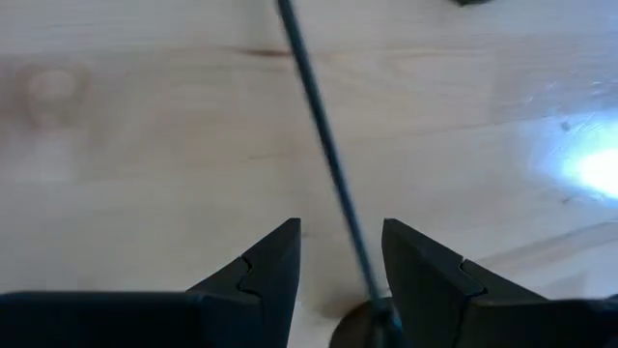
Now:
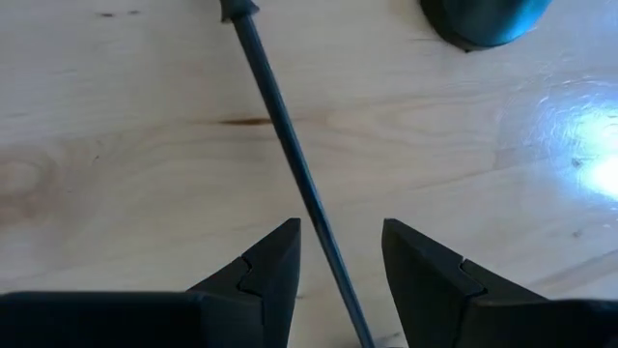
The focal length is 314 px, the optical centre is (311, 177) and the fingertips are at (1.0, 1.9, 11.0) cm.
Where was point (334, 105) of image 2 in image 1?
[345, 46]
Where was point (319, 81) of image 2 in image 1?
[331, 20]
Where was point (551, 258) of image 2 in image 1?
[543, 223]
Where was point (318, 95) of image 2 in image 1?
[329, 33]
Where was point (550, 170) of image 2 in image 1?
[542, 132]
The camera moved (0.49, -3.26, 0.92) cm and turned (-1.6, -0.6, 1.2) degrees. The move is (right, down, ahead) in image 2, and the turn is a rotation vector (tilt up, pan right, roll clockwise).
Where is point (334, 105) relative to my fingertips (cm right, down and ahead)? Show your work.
Match in image 1: (345, 46)
Lens distortion: small
With the camera's turn undone = (345, 46) rotated by (1.6, 0.6, -1.2) degrees = (346, 35)
Disparity in y = 35 - 105 = -70 px
Pixels from centre = 35 - 177 = -142 px
Depth = (focal length * move down - pixels from centre * move ahead) / disparity = (314 * (-3.26) - (-142) * 0.92) / (-70) = (-1023.64 - (-130.64)) / (-70) = -893 / (-70) = 12.8 cm
Right of the camera = (x - centre x) * depth / focal length = (334 - 311) * 12.8 / 314 = 0.9 cm
Down from the camera = (y - centre y) * depth / focal length = (105 - 177) * 12.8 / 314 = -2.9 cm
From the fingertips = (right, down, depth) - fingertips = (0.9, -2.9, 12.8) - (1.0, 1.9, 11.0) = (-0.1, -4.8, 1.8) cm
Between the fingers? no
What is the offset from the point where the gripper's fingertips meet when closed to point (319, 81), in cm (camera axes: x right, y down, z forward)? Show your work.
Match in image 1: (331, 20)
Lens distortion: small
With the camera's turn undone = (331, 20) rotated by (1.6, 0.6, -1.2) degrees = (331, 8)
Disparity in y = 8 - 81 = -73 px
Pixels from centre = 8 - 177 = -169 px
Depth = (focal length * move down - pixels from centre * move ahead) / disparity = (314 * (-3.26) - (-169) * 0.92) / (-73) = (-1023.64 - (-155.48)) / (-73) = -868.16 / (-73) = 11.9 cm
Right of the camera = (x - centre x) * depth / focal length = (319 - 311) * 11.9 / 314 = 0.3 cm
Down from the camera = (y - centre y) * depth / focal length = (81 - 177) * 11.9 / 314 = -3.6 cm
From the fingertips = (right, down, depth) - fingertips = (0.3, -3.6, 11.9) - (1.0, 1.9, 11.0) = (-0.7, -5.5, 0.9) cm
Between the fingers? no
